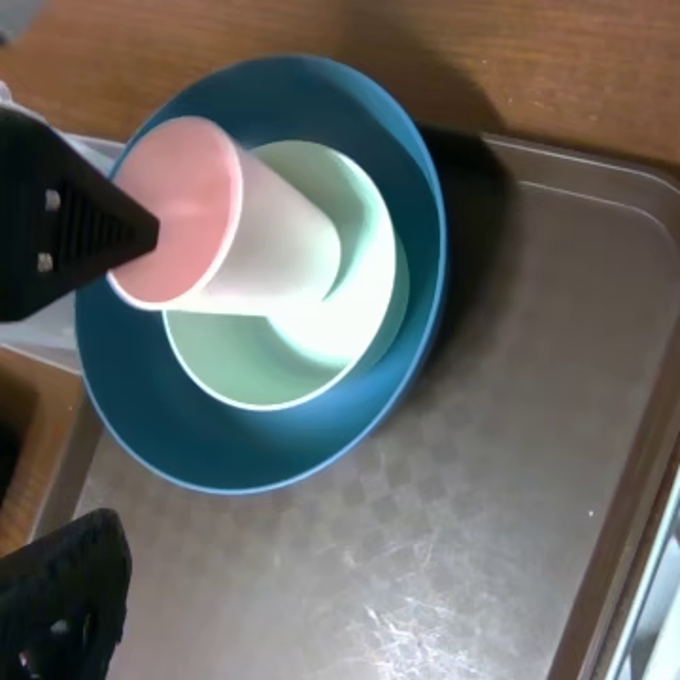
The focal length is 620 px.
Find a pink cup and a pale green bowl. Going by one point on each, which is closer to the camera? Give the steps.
Pink cup: at (244, 255), depth ≈ 23.0 cm
Pale green bowl: at (265, 361), depth ≈ 29.6 cm
Compare the depths: 23.0 < 29.6
Closer to the camera: pink cup
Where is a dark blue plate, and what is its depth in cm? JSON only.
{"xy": [223, 450], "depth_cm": 29.3}
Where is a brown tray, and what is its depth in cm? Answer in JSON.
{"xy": [442, 563], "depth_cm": 27.2}
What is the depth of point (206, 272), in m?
0.225
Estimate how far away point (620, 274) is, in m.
0.261
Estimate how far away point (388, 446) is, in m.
0.289
